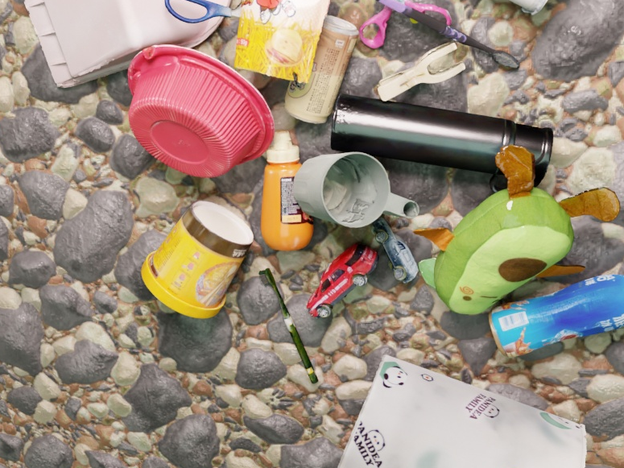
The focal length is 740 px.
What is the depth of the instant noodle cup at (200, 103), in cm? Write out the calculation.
Edge pixels: (127, 114), (272, 115)
Physical size across the view ≈ 17.0 cm
Size in the image = √((272 - 127)² + (115 - 114)²) = 145 px
Distance = focal length × physical size / size in the image = 740 × 17.0 / 145 = 86.8 cm
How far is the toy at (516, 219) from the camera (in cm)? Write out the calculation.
Edge pixels: (467, 315), (601, 188)
Physical size across the view ≈ 21.2 cm
Size in the image = √((601 - 467)² + (315 - 188)²) = 185 px
Distance = focal length × physical size / size in the image = 740 × 21.2 / 185 = 84.8 cm
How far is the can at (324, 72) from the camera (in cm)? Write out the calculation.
Edge pixels: (339, 17), (301, 121)
Physical size across the view ≈ 12.8 cm
Size in the image = √((339 - 301)² + (121 - 17)²) = 111 px
Distance = focal length × physical size / size in the image = 740 × 12.8 / 111 = 85.3 cm
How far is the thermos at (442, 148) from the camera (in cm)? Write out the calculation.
Edge pixels: (332, 118), (548, 165)
Physical size across the view ≈ 25.5 cm
Size in the image = √((548 - 332)² + (165 - 118)²) = 221 px
Distance = focal length × physical size / size in the image = 740 × 25.5 / 221 = 85.4 cm
